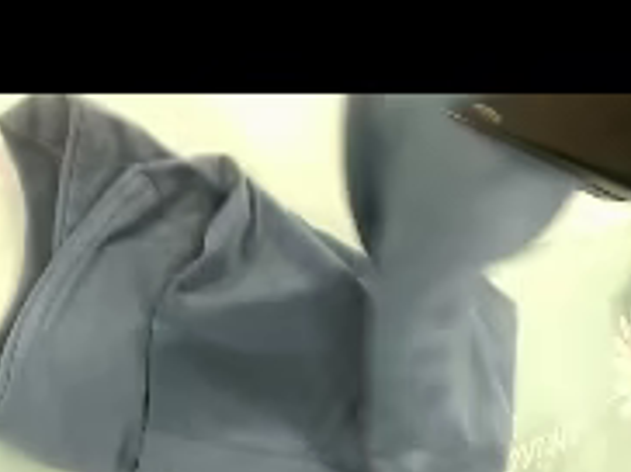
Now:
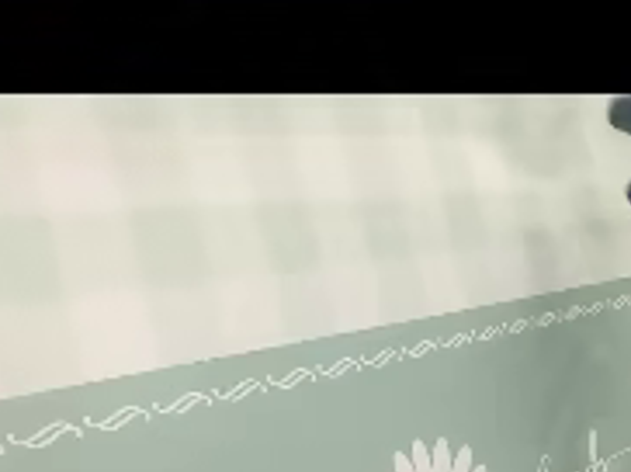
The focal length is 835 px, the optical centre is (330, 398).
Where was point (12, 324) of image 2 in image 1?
out of view
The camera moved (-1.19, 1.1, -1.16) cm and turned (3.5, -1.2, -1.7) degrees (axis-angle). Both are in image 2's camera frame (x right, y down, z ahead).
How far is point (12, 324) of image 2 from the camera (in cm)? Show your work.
Match in image 1: out of view, so can't triangulate
Depth by eye ≈ 35.0 cm
